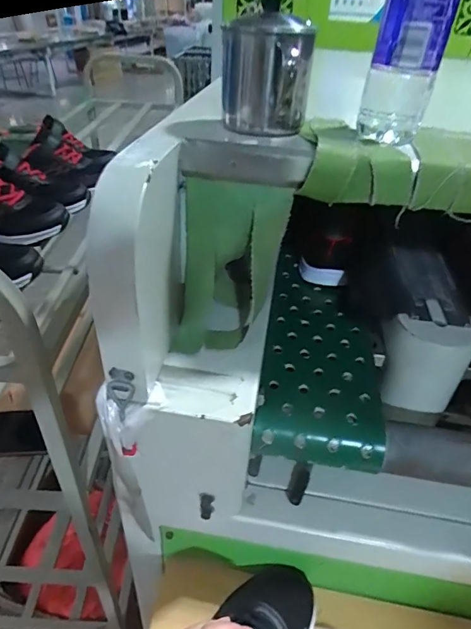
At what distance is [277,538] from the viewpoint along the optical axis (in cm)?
49.7

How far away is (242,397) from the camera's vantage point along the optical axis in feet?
1.365

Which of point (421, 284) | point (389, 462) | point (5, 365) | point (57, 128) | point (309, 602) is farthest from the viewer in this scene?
point (57, 128)

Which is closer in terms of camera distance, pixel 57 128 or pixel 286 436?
pixel 286 436

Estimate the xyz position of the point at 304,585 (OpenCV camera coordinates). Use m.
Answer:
(0.084, 0.332, 0.513)

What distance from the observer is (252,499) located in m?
0.507

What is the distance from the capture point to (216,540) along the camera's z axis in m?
0.525

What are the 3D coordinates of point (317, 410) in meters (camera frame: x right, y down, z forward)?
(0.091, 0.107, 0.472)

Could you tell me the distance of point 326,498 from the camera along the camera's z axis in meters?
0.518

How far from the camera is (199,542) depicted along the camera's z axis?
0.533 metres

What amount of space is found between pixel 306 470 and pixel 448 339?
23.3cm

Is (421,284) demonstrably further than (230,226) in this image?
Yes

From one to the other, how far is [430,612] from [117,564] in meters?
0.661

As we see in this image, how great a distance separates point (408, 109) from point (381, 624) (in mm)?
588

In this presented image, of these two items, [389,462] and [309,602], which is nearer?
[389,462]

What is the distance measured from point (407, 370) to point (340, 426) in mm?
135

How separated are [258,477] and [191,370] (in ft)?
0.592

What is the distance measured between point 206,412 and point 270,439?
9.9 cm

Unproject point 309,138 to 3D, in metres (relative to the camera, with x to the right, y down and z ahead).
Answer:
(0.076, -0.181, 0.453)

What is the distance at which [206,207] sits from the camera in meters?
0.430

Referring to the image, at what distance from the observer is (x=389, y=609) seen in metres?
0.534

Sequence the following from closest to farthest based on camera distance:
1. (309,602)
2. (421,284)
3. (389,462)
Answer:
(389,462) < (309,602) < (421,284)

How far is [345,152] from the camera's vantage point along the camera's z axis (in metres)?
0.372
